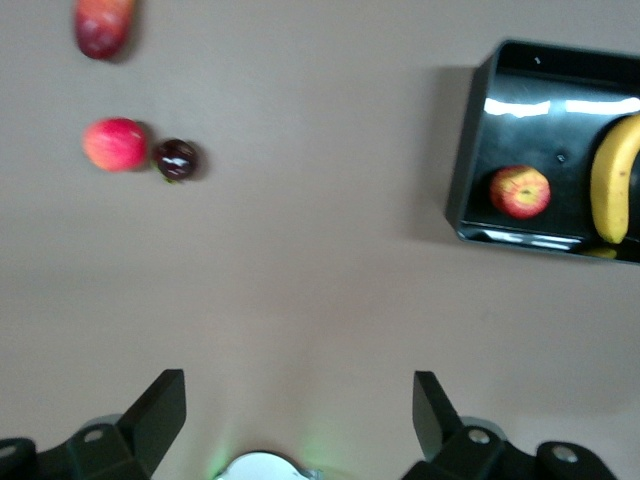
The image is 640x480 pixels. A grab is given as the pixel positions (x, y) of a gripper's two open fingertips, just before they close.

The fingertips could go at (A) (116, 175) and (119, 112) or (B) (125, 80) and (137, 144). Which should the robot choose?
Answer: A

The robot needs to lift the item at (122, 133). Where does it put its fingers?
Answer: [[115, 112], [121, 177]]

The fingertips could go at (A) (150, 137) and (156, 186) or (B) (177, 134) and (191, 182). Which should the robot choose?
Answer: B

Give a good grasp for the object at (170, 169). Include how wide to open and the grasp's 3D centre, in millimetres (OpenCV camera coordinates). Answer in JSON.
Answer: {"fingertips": [[176, 132], [184, 187]], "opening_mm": 80, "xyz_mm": [-207, -122, 563]}

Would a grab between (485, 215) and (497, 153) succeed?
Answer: No

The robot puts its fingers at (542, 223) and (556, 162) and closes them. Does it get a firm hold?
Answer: No

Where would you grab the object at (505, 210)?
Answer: [[504, 221], [526, 159]]

